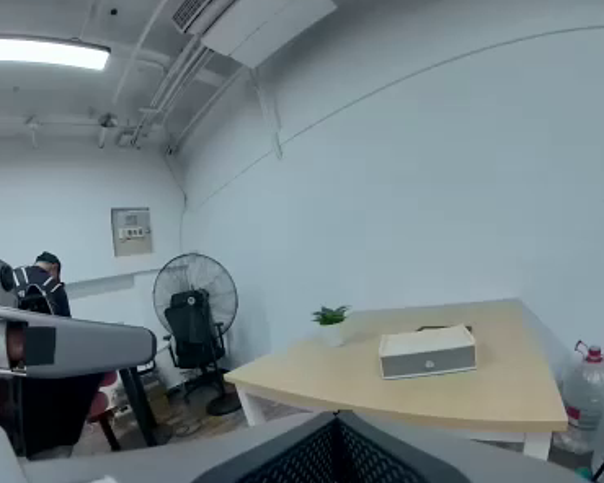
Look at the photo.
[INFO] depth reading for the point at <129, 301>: 2.5 metres.
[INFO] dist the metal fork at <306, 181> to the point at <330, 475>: Metal fork not found.
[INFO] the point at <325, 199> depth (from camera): 1.7 metres.
